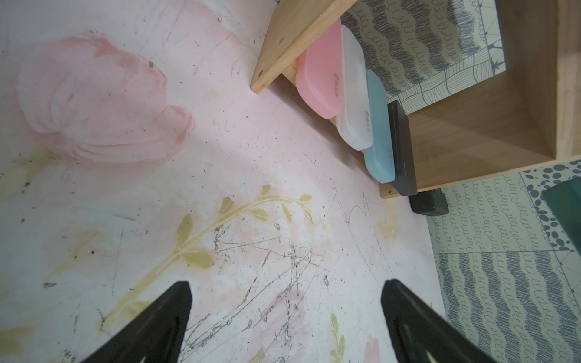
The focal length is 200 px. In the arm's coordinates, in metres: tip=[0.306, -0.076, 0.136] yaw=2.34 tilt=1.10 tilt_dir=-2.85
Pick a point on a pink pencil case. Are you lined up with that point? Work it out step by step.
Pink pencil case: at (321, 72)
Spot straight below the gripper: (194, 287)
Gap right in the image ≈ 0.077 m
Gap up in the image ≈ 0.222 m
Image right, in the arm's axes = (cos(yaw), sin(yaw)) = (cos(2.34), sin(2.34)) = (-0.696, 0.718)
Image up, in the arm's axes = (-sin(yaw), cos(yaw)) = (-0.718, -0.696)
Move = gap right * image right + gap up * image up = 0.077 * (-0.696, 0.718) + 0.222 * (-0.718, -0.696) = (-0.213, -0.099) m
Goal = tip + move = (0.306, -0.076) + (-0.213, -0.099) = (0.093, -0.175) m
Distance to move = sqrt((-0.213)^2 + (-0.099)^2) = 0.235 m
Lined up (within 0.02 m)? 0.235 >= 0.02, so no
